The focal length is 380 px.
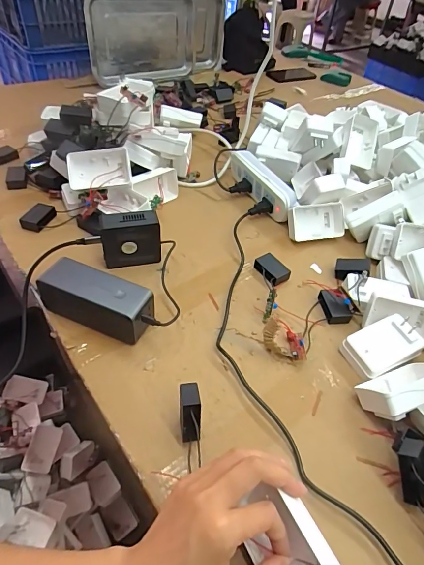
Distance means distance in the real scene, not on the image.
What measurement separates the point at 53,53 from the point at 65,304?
0.898 m

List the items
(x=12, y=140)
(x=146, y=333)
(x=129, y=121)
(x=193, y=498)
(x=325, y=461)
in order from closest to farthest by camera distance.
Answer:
1. (x=193, y=498)
2. (x=325, y=461)
3. (x=146, y=333)
4. (x=129, y=121)
5. (x=12, y=140)

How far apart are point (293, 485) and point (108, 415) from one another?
194 mm

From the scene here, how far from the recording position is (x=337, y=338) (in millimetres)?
477

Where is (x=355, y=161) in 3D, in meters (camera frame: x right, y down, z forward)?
(0.252, -0.212, 0.644)

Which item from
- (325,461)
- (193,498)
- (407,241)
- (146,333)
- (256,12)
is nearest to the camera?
(193,498)

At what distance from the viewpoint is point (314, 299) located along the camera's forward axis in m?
0.522

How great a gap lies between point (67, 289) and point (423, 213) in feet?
1.633

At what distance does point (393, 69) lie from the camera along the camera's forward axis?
2.340 m

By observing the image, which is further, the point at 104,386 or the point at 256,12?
the point at 256,12

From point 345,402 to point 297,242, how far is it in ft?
0.856

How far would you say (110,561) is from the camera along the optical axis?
285mm

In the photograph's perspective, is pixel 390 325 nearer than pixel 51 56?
Yes

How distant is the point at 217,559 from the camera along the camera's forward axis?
265mm

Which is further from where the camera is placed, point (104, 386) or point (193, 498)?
point (104, 386)

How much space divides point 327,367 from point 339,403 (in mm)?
46

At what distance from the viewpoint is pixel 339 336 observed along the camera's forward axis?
18.93 inches

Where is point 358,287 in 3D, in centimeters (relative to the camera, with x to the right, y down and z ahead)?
(19.5, 0.6, 49.4)

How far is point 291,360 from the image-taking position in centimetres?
44.7

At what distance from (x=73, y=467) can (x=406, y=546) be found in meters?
0.718

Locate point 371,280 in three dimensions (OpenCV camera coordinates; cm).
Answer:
(21.8, -0.3, 51.0)

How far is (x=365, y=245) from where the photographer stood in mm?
607

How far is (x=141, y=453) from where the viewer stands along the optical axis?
0.368 meters
